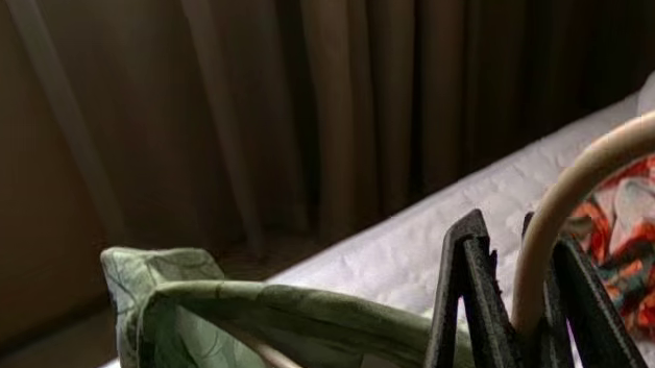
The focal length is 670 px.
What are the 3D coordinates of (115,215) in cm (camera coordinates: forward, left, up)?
(183.1, 52.5, -8.7)

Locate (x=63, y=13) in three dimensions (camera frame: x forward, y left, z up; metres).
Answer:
(1.629, 0.555, 0.361)

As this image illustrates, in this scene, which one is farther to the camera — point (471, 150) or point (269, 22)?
point (471, 150)

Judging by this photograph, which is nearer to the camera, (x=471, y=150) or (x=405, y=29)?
(x=405, y=29)

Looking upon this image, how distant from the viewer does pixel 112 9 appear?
1680mm

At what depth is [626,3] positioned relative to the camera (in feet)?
6.755

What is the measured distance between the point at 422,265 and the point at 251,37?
3.151ft

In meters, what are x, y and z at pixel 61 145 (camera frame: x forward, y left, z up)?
(1.694, 0.596, 0.080)

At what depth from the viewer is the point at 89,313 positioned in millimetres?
1929

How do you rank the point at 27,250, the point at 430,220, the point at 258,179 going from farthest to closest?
the point at 258,179 > the point at 27,250 > the point at 430,220

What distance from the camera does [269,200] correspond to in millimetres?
2112

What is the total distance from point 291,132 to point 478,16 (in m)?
0.619

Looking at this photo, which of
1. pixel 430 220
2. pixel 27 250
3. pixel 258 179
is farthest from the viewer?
pixel 258 179

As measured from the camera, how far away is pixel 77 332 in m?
1.889

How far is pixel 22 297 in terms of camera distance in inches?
70.71

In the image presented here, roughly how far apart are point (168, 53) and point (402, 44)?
58.2 cm

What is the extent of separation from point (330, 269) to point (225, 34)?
90.1 cm

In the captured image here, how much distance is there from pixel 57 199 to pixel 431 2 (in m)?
1.040

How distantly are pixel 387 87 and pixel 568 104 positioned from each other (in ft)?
2.388

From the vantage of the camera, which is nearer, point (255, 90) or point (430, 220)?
point (430, 220)

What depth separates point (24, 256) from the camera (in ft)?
5.742

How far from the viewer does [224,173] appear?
6.636ft

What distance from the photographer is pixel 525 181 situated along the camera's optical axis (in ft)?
4.107
